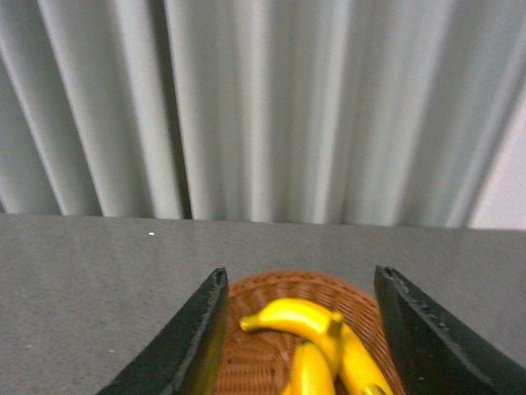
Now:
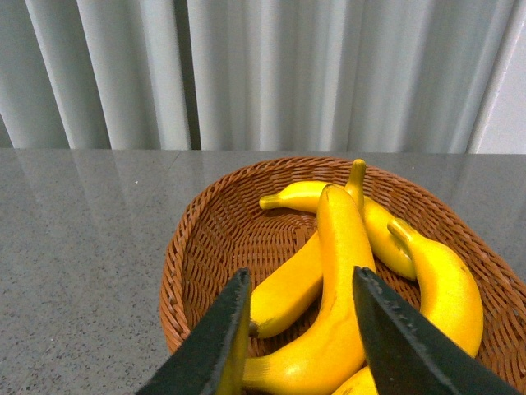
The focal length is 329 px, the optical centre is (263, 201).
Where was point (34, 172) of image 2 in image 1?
[23, 250]
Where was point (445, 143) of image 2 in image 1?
[442, 214]
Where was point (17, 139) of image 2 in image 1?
[10, 203]
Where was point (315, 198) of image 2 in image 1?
[295, 322]
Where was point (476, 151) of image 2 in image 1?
[475, 224]
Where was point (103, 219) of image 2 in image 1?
[86, 326]
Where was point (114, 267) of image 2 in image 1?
out of view
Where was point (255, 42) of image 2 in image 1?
[246, 120]
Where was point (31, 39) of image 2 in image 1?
[21, 113]
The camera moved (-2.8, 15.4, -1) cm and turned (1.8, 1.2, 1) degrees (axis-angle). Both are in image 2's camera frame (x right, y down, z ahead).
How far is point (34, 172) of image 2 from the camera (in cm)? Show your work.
Match in image 1: (23, 250)
Lens distortion: small
Without the rotation = (23, 250) rotated by (-1.8, -1.2, -1) degrees = (12, 266)
Parallax in y = 266 − 172 = 94 px
Pixels from centre = 266 − 201 = 65 px
Depth = (focal length × move down − pixels from centre × move ahead) / parallax = (329 × 15.4 − 65 × (-1)) / 94 = (5066.6 − (-65)) / 94 = 5131.6 / 94 = 54.6 cm
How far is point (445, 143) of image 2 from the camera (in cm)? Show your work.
Match in image 1: (442, 214)
Lens distortion: small
Without the rotation = (442, 214) rotated by (-1.8, -1.2, -1) degrees = (434, 221)
Parallax in y = 221 − 143 = 78 px
Pixels from centre = 221 − 201 = 20 px
Depth = (focal length × move down − pixels from centre × move ahead) / parallax = (329 × 15.4 − 20 × (-1)) / 78 = (5066.6 − (-20)) / 78 = 5086.6 / 78 = 65.2 cm
